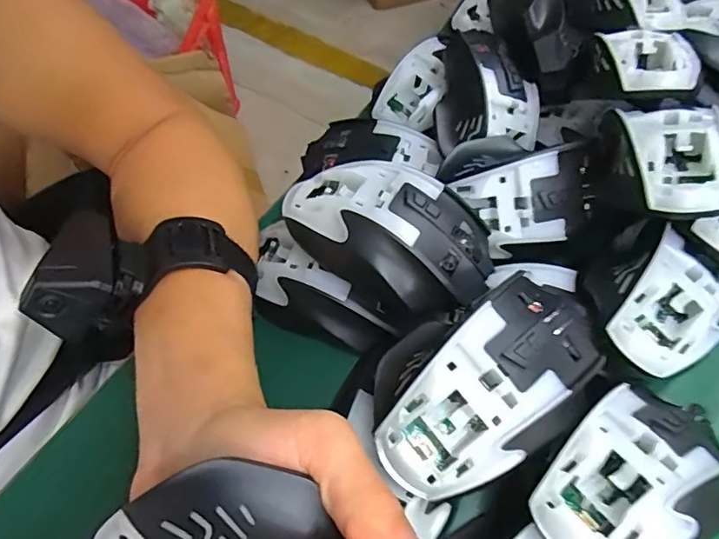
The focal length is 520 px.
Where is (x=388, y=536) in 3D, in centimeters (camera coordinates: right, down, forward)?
(0.8, 7.4, 14.3)

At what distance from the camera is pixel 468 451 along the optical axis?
0.212 metres

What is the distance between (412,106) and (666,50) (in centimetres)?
16.8

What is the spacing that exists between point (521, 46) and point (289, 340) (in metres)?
0.245

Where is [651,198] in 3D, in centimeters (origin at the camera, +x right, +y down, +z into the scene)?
(14.5, -3.5, 25.0)

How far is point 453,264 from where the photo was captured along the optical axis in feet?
0.884

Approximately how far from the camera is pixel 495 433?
0.210 metres

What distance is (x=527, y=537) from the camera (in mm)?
216

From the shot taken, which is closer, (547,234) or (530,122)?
(547,234)

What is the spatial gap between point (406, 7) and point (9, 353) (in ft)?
5.861

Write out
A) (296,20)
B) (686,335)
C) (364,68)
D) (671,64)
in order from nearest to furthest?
(686,335) < (671,64) < (364,68) < (296,20)

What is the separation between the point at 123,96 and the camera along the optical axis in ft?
0.980

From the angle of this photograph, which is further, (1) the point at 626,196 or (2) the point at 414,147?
(2) the point at 414,147

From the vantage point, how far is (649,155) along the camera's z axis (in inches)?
10.20

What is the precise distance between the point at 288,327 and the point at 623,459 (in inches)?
7.22

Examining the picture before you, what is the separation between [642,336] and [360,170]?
0.557ft

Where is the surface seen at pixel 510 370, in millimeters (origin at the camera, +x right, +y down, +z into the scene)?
(63, 42, 214)

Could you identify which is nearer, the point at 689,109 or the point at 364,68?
the point at 689,109

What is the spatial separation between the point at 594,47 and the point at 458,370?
23.7cm

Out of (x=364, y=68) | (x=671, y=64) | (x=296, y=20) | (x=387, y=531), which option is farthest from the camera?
(x=296, y=20)

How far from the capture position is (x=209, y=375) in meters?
0.209

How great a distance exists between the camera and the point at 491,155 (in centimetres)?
30.8

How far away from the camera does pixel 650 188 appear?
0.829 feet
